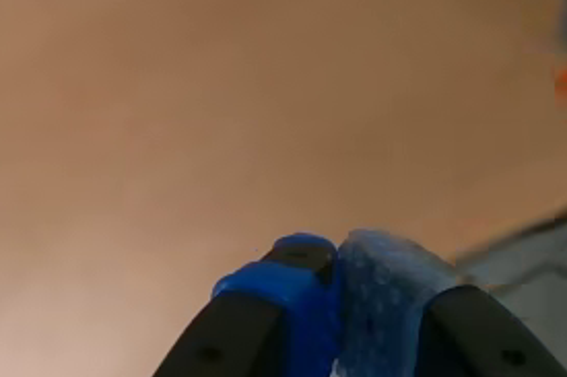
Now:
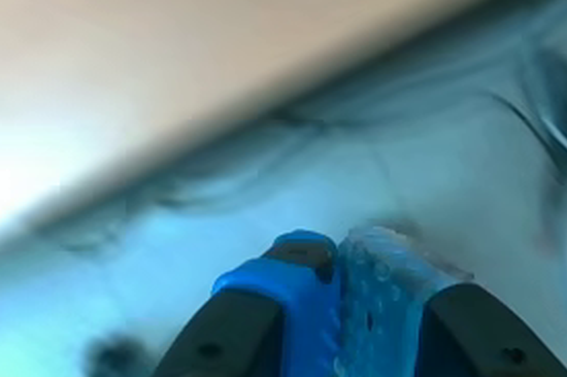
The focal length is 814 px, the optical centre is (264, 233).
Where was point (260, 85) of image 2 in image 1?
hidden
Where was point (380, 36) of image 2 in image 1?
[469, 260]
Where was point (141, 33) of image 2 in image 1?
[253, 246]
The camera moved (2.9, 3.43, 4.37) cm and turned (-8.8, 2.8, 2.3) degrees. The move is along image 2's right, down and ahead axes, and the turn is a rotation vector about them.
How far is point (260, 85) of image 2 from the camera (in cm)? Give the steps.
Match in image 1: hidden, so can't triangulate
Depth: about 36.2 cm
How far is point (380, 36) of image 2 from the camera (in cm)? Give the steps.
Match in image 1: (469, 260)
Lens distortion: small
Corrected for the turn = (469, 260) rotated by (8.8, -2.8, -2.3) degrees = (427, 127)
Shift in y = 127 - 36 = 91 px
Pixels from centre = 127 - 233 = -106 px
Depth = (focal length * move down - pixels from centre * move ahead) / shift = (814 * 3.43 - (-106) * 4.37) / 91 = (2792.02 - (-463.22)) / 91 = 3255.24 / 91 = 35.8 cm
